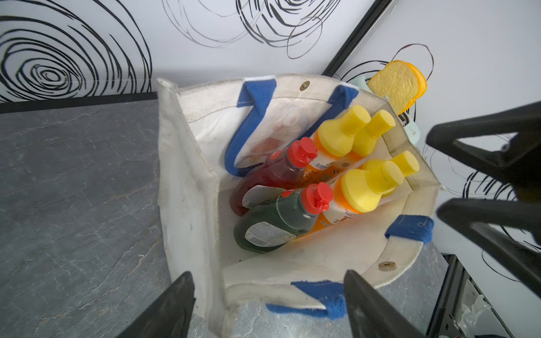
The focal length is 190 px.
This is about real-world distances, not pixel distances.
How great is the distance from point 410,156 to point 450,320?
0.51 meters

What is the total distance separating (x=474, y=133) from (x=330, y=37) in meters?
0.60

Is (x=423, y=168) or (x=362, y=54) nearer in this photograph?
(x=423, y=168)

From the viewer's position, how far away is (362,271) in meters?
0.18

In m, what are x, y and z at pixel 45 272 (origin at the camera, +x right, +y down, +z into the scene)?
(-0.270, 0.115, 0.227)

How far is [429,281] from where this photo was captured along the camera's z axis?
515 mm

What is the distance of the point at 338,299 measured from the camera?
120 millimetres

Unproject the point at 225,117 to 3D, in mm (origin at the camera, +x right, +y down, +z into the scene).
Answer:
(-42, -50, 186)

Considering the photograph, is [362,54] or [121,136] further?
[362,54]

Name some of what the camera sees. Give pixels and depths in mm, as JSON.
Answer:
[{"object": "green bottle", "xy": [275, 222], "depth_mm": 240}]

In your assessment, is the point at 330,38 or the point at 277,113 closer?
the point at 277,113

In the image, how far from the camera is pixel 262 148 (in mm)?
311

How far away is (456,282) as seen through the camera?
552mm

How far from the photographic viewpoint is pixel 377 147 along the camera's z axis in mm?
292

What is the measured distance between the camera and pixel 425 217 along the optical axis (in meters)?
0.21

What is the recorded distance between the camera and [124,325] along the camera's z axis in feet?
0.78

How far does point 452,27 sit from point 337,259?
2.103 ft

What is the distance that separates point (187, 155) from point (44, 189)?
0.936ft
